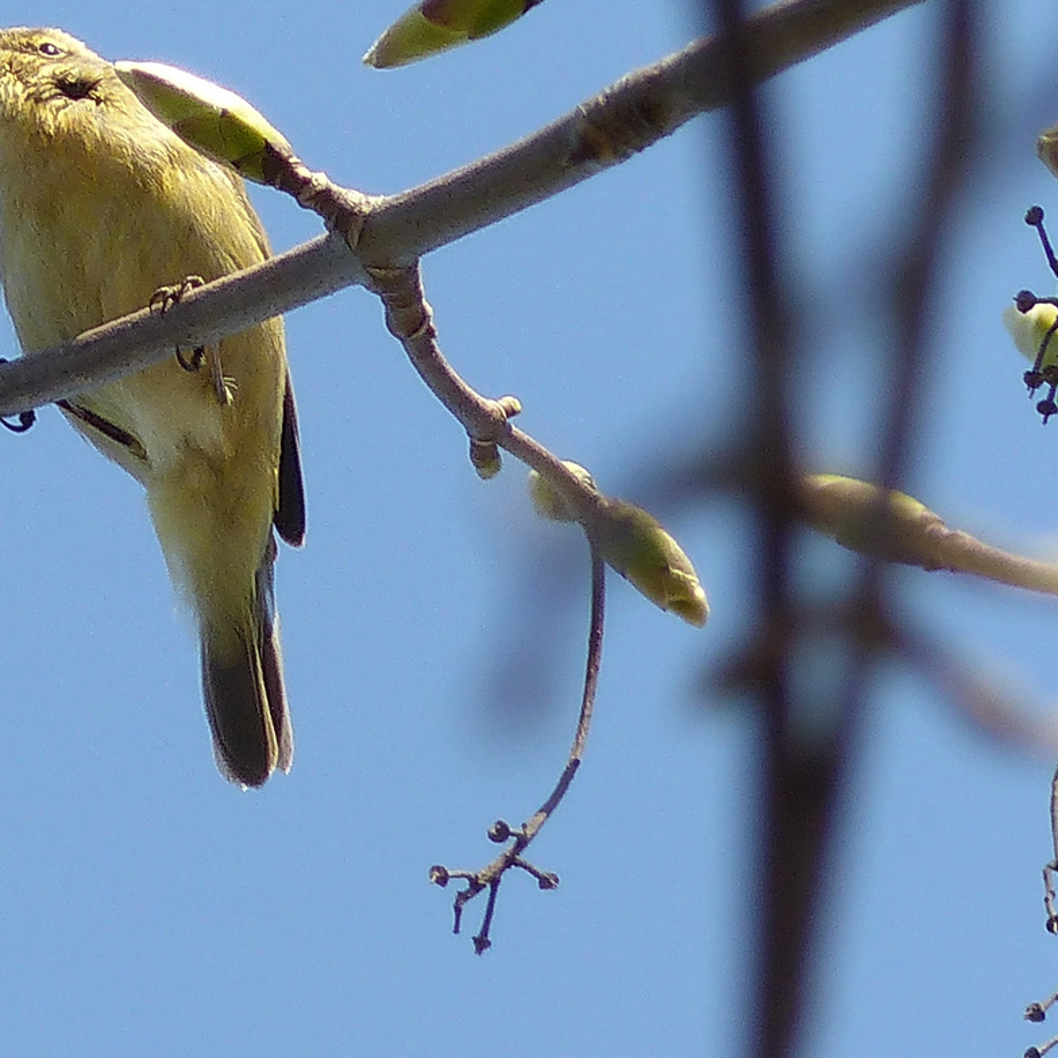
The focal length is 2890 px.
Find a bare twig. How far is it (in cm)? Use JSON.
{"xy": [548, 804], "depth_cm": 39.6}
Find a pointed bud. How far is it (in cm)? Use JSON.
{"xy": [466, 11], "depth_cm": 34.8}
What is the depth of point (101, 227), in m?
0.589
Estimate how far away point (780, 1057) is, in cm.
22.3
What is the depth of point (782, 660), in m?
0.228
